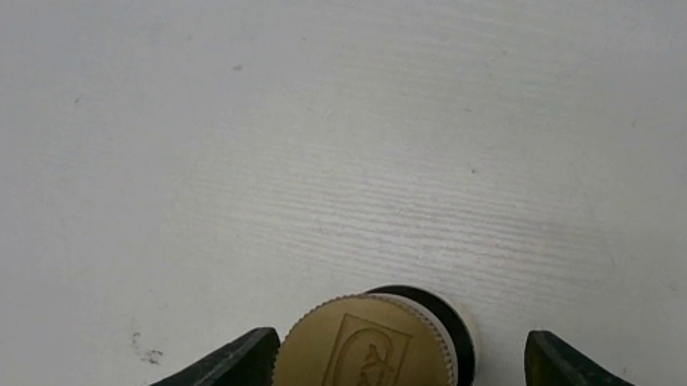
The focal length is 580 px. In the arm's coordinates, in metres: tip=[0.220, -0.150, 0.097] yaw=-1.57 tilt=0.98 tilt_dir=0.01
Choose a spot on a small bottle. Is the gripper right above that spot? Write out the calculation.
Small bottle: pixel (410, 358)
Going straight down, the gripper lands at: (402, 341)
Offset right in the picture ≈ 0.005 m
Offset up in the picture ≈ -0.002 m
Picture right, in the arm's axes = (cos(yaw), sin(yaw)) = (cos(-1.57), sin(-1.57)) = (0.001, -1.000)
Picture up, in the arm's axes = (-sin(yaw), cos(yaw)) = (1.000, 0.001)
Move = offset right * picture right + offset up * picture up = 0.005 * (0.001, -1.000) + (-0.002) * (1.000, 0.001) = (-0.002, -0.005) m
New position = tip + move = (0.220, -0.150) + (-0.002, -0.005) = (0.218, -0.155) m
Distance to move = sqrt((-0.002)^2 + (-0.005)^2) = 0.005 m
Lined up (within 0.02 m)? 0.005 < 0.02, so yes
